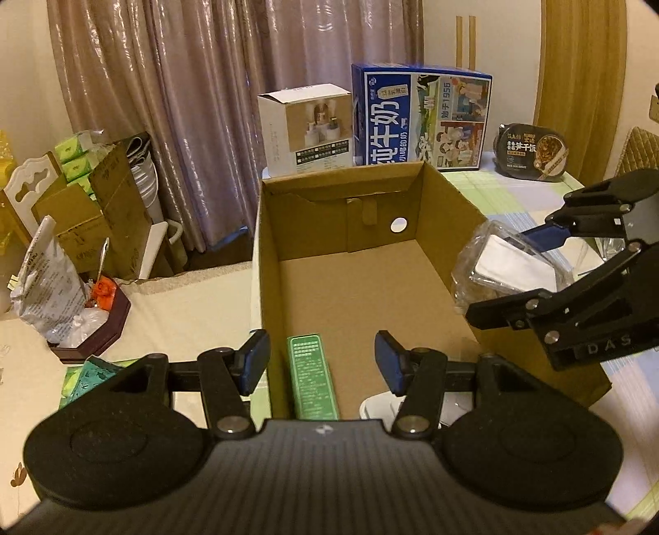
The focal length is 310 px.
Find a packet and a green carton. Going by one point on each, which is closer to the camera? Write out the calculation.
Packet: at (511, 263), depth ≈ 16.1 cm
Green carton: at (314, 377), depth ≈ 23.6 cm
Comparison: 16.1 < 23.6
Answer: packet
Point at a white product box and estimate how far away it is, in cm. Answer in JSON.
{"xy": [307, 127], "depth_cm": 48.6}
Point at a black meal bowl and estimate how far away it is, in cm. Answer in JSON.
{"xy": [531, 152], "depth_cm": 55.5}
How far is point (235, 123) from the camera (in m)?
1.34
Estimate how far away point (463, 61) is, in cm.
88.9
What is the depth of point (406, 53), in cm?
119.3
